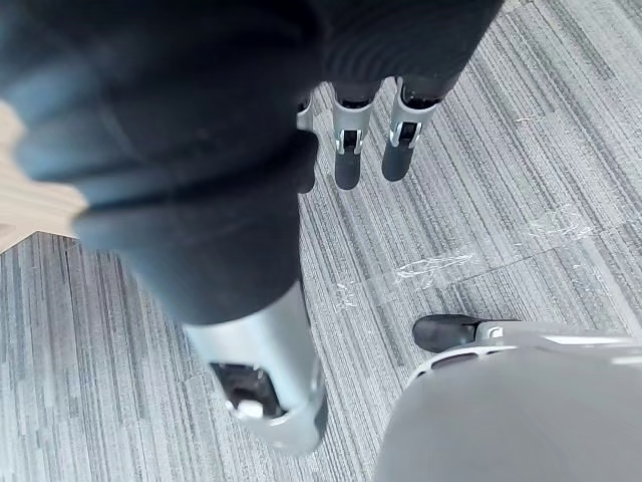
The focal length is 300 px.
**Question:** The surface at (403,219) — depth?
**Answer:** 59.4 cm

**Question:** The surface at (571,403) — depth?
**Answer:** 15.1 cm

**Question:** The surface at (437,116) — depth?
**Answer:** 59.9 cm

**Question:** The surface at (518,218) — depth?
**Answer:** 52.6 cm

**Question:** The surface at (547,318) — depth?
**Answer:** 49.4 cm

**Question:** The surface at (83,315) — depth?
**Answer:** 88.9 cm

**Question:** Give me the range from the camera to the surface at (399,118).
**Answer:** 13.1 cm

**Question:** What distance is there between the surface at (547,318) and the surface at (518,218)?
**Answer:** 17.3 cm

